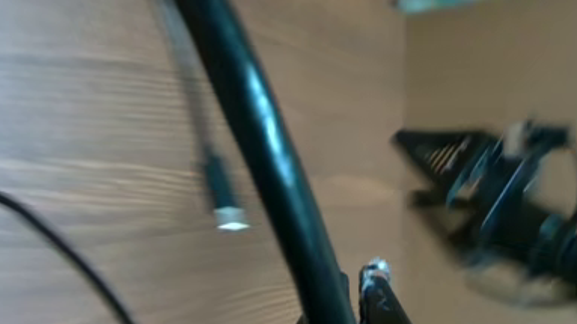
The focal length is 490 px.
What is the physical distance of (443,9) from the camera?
992 mm

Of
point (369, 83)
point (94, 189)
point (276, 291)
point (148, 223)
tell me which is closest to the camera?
point (94, 189)

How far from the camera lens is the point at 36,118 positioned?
52.4 cm

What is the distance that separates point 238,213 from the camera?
704 mm

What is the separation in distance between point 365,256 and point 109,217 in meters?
0.496

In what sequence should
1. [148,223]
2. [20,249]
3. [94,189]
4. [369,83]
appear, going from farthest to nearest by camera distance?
[369,83]
[148,223]
[94,189]
[20,249]

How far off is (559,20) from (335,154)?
0.482 meters

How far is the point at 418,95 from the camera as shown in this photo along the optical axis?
1.023 m

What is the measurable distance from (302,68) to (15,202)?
0.448 m

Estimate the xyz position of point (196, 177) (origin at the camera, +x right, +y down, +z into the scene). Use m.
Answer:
(-0.115, 0.018, 0.658)

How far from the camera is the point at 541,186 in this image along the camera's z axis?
0.829m

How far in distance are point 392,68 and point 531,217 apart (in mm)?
695

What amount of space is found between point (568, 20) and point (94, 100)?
78.1cm

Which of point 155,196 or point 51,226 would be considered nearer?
point 51,226

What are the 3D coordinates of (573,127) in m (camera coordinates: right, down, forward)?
(0.501, -0.059, 0.797)

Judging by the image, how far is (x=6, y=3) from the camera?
1.652 ft

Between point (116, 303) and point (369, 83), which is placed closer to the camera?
point (116, 303)

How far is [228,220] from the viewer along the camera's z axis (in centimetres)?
68.4

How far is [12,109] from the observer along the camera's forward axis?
20.03 inches

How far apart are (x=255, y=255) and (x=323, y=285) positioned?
2.193 ft

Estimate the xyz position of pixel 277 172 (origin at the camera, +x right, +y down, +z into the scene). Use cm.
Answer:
(-0.1, 0.1, 6.6)

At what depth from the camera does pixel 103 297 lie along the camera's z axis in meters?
0.571

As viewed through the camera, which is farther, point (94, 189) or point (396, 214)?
point (396, 214)
